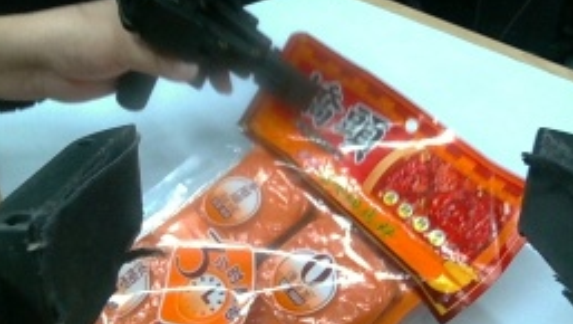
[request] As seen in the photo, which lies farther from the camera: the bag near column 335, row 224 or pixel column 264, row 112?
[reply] Pixel column 264, row 112
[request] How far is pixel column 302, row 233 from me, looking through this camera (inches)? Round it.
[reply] 11in
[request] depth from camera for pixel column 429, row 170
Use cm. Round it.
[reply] 29cm
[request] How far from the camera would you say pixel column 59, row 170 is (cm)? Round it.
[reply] 8cm
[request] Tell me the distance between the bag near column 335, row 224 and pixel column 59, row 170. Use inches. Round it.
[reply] 9in
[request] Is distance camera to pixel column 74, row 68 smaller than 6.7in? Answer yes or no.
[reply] No
